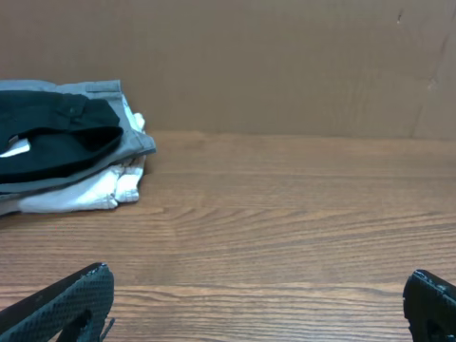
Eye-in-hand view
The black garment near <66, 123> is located 378 millimetres from the end effector's fingertips.
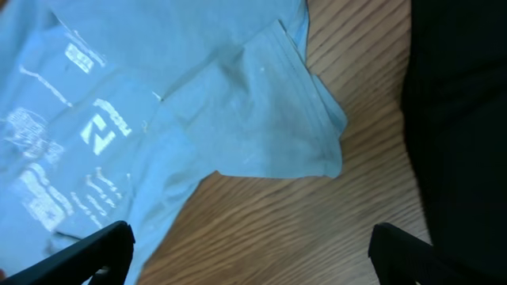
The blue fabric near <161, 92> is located 228 millimetres from the end effector's fingertips.
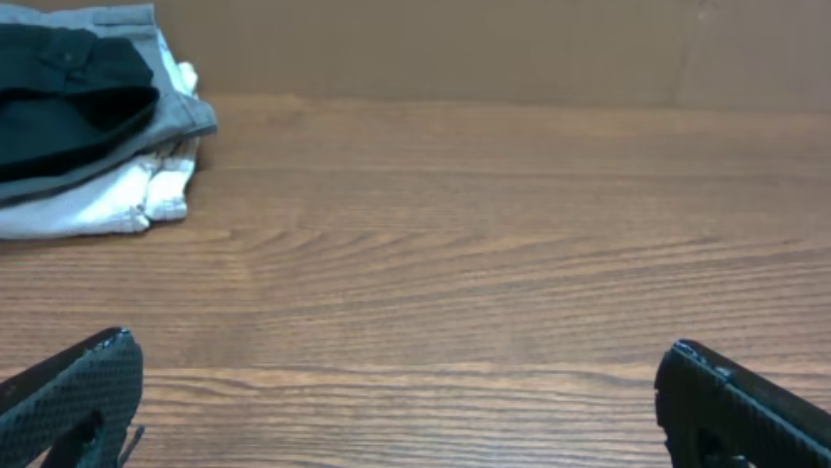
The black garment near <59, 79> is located 378 millimetres from the end effector's fingertips.
